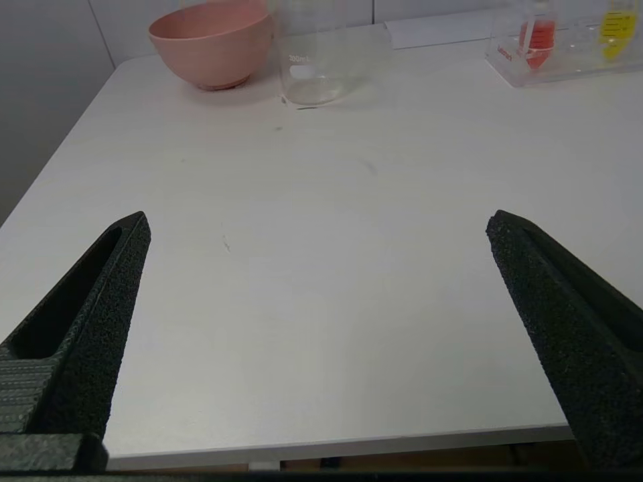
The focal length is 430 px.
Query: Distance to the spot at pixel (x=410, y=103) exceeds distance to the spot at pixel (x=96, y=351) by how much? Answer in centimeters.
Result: ~35.7 centimetres
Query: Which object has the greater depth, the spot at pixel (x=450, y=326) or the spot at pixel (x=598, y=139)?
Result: the spot at pixel (x=598, y=139)
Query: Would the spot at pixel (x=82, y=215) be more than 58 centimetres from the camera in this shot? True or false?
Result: false
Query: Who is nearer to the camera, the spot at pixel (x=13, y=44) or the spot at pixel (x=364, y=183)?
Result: the spot at pixel (x=364, y=183)
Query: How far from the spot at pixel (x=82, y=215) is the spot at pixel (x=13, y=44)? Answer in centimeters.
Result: ~44.1 centimetres
